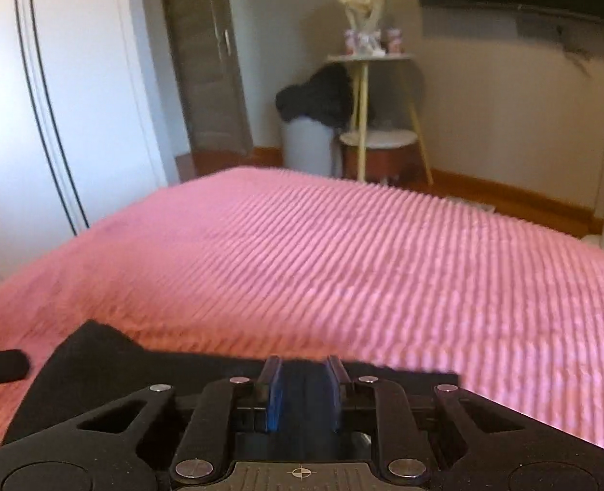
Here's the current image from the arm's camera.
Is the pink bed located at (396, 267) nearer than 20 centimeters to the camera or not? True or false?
False.
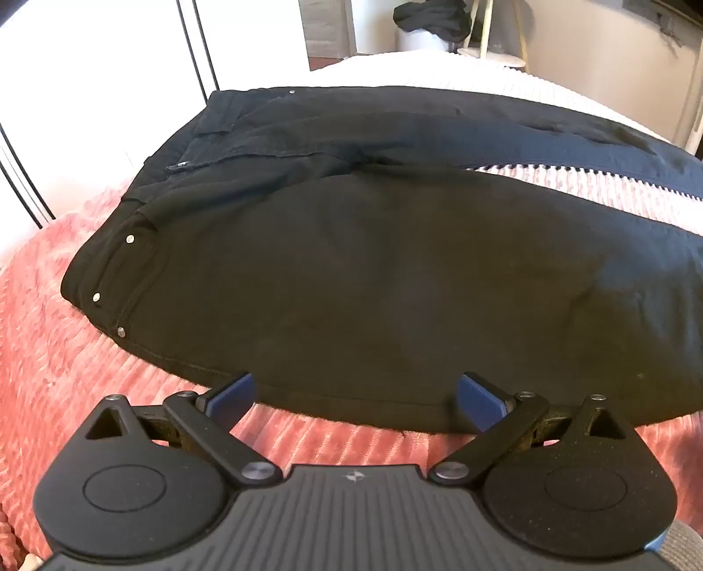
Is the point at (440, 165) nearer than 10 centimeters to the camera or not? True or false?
False.
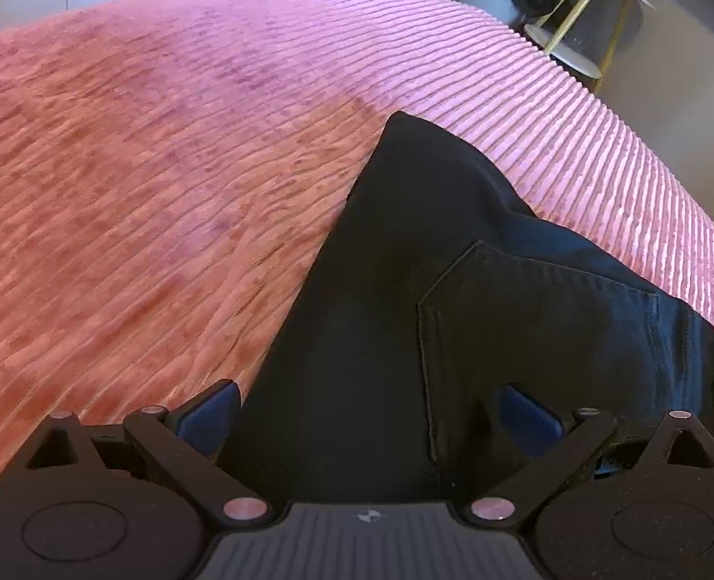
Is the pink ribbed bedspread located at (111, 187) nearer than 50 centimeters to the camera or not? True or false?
True.
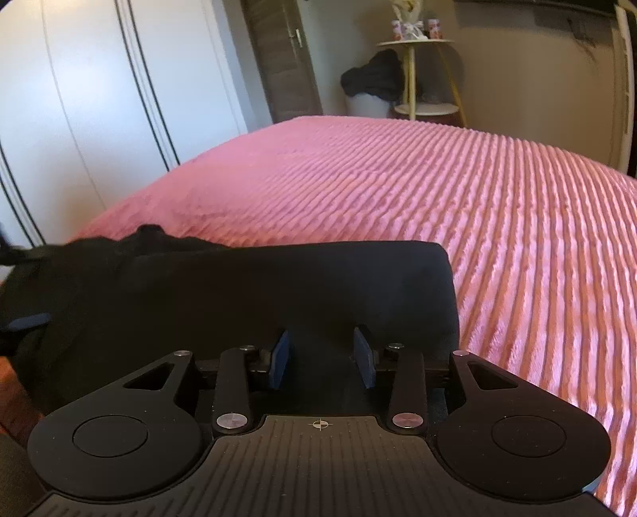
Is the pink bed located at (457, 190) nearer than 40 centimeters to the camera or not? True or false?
True.
